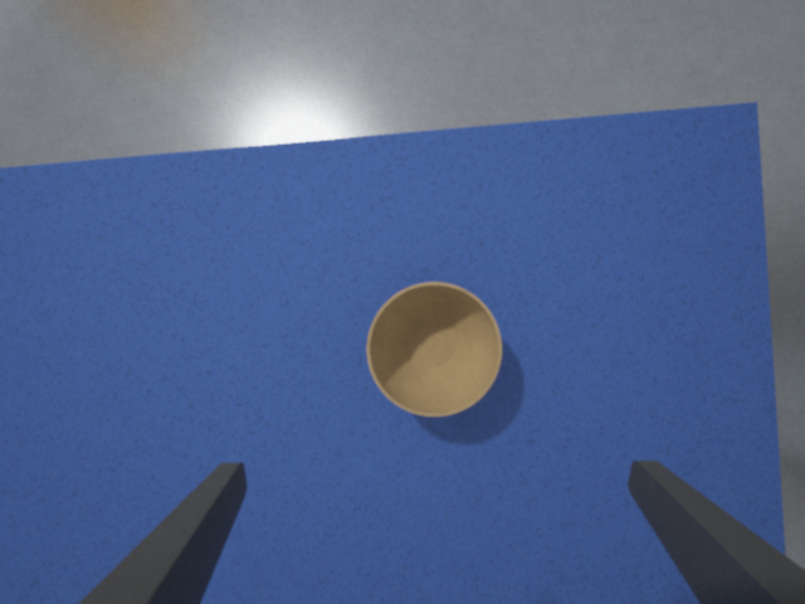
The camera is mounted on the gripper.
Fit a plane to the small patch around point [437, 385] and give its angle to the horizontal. 50°
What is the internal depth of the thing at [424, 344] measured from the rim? 5.1 centimetres
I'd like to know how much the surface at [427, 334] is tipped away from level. 0°
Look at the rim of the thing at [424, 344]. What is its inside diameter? 10.4 centimetres
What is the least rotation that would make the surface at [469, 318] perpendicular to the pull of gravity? 54°
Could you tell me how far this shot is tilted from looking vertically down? 1°
